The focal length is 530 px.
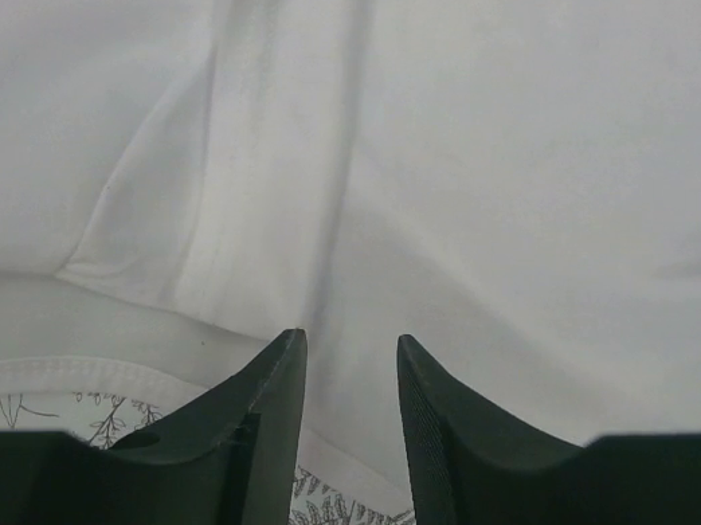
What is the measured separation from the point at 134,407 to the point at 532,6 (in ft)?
0.680

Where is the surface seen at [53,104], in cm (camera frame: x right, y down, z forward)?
(-9.8, -5.2, 17.5)

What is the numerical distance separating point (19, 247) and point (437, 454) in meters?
0.165

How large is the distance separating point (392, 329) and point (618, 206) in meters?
0.103

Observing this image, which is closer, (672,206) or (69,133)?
(69,133)

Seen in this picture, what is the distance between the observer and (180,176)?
0.183 meters

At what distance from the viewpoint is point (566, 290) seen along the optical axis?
0.210 m

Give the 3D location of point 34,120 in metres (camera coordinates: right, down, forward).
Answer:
(-0.104, -0.047, 0.174)

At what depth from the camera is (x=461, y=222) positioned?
200 mm

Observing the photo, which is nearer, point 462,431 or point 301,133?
point 462,431

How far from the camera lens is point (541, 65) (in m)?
0.199

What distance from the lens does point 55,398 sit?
0.604 ft

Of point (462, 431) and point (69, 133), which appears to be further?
point (69, 133)

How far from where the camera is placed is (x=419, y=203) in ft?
0.646

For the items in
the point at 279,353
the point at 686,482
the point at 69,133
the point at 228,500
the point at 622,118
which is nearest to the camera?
the point at 686,482

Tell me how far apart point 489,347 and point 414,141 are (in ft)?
0.278

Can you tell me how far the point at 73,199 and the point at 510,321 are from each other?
0.166 metres

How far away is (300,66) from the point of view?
0.609 ft

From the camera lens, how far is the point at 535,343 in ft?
0.689

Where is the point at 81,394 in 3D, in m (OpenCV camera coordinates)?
(-0.096, 0.047, 0.185)

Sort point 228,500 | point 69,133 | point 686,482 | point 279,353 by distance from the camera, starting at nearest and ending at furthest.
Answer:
point 686,482, point 228,500, point 279,353, point 69,133

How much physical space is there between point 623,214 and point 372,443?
0.136 metres

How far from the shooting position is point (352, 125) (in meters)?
0.190
